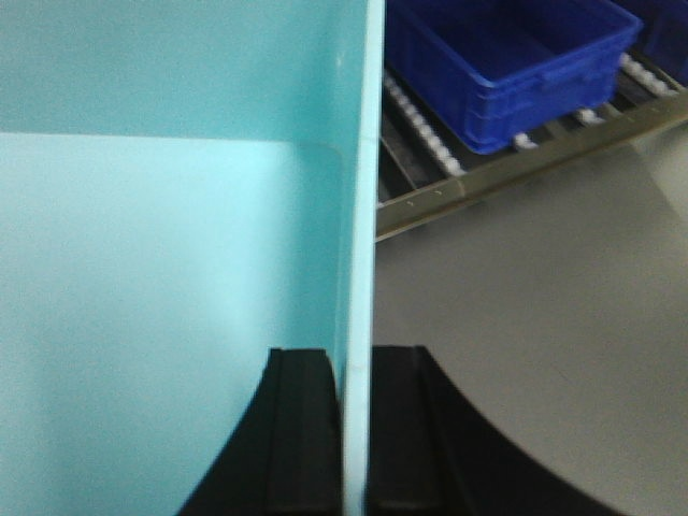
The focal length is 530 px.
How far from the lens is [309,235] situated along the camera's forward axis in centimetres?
21.2

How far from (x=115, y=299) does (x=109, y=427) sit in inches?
1.79

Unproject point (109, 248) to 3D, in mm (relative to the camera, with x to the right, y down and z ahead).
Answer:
(-89, 2, 207)

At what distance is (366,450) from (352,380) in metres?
0.014

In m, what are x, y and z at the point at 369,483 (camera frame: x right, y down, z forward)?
(0.004, 0.035, 0.079)

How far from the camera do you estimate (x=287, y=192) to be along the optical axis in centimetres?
21.6

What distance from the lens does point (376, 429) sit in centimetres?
8.8

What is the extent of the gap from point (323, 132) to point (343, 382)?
0.143m

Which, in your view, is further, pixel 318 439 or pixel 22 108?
pixel 22 108

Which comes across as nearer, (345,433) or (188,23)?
(345,433)

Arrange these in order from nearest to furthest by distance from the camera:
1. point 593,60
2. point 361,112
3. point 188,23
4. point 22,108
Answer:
1. point 361,112
2. point 188,23
3. point 22,108
4. point 593,60

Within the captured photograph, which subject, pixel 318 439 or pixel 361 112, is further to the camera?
pixel 361 112

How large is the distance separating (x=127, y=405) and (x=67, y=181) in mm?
92

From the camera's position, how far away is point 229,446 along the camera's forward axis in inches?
3.28

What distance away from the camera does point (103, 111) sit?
0.214m

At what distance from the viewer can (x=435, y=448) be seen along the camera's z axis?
8.3 centimetres

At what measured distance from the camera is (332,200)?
0.226 meters

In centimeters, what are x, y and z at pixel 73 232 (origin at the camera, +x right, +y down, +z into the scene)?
(-10.3, -0.4, 20.8)

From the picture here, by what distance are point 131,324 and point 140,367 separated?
0.016m

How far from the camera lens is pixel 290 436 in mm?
86

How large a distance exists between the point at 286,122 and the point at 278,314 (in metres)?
0.078

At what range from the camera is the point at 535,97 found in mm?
895

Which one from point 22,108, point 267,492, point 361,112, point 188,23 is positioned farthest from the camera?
point 22,108
